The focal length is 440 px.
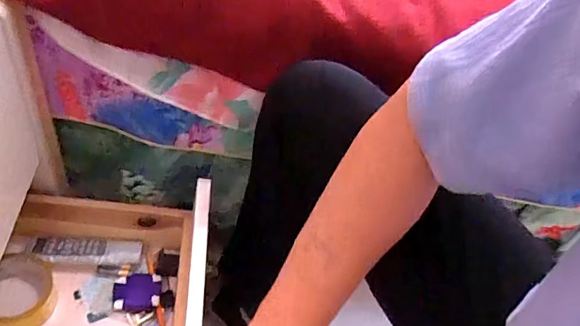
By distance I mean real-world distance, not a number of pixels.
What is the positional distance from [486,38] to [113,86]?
38.1cm

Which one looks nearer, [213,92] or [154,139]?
[213,92]

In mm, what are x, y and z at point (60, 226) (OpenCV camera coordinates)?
(-315, 87, 572)

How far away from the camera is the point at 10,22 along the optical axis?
372 mm

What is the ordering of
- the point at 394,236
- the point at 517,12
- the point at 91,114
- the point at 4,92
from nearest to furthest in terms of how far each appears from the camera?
the point at 517,12
the point at 394,236
the point at 4,92
the point at 91,114

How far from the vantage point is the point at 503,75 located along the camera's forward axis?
0.809 ft

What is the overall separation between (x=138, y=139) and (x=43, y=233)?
198 millimetres

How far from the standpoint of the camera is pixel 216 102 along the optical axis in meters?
0.479

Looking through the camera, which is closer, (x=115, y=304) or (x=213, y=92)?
(x=213, y=92)

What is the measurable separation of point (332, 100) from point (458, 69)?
191mm

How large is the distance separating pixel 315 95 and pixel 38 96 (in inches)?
11.97

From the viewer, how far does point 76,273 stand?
0.564 metres

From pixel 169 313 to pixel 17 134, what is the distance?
0.969 feet

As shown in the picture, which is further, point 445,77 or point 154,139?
point 154,139

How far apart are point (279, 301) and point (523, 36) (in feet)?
0.758

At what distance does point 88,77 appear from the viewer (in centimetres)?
48.0

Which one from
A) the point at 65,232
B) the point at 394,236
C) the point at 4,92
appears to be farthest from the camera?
the point at 65,232

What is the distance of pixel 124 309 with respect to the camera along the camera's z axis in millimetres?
557

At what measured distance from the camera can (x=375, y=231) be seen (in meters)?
0.327

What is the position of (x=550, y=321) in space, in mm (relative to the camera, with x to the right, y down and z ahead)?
(141, 87, 258)

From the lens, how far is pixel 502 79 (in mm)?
247

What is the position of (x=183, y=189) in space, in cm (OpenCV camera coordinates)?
(-16.8, 4.2, 67.9)

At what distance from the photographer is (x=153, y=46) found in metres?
0.558
